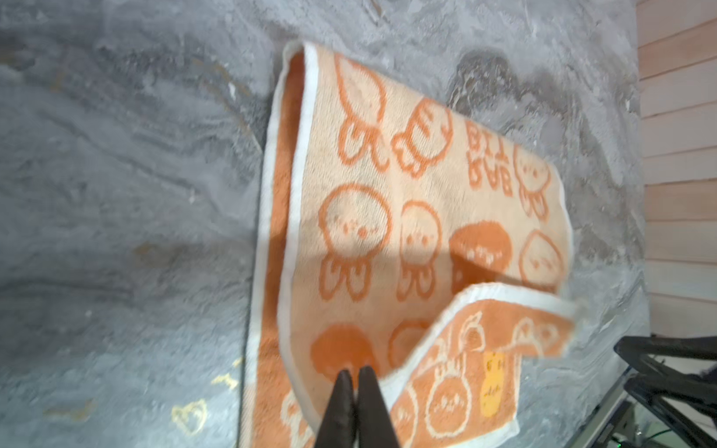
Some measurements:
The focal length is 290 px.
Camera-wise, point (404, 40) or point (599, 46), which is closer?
point (404, 40)

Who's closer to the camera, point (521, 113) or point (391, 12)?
point (391, 12)

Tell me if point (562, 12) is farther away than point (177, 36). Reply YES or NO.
YES

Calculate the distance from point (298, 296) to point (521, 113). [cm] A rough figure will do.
28 cm

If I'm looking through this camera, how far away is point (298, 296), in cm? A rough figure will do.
16 cm

